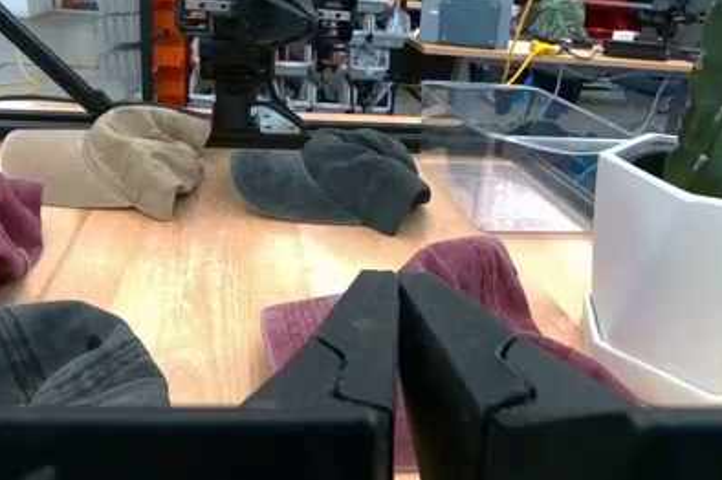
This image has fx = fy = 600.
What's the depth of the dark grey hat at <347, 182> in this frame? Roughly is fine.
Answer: 55 cm.
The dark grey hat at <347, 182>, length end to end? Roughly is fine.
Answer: 20 cm.
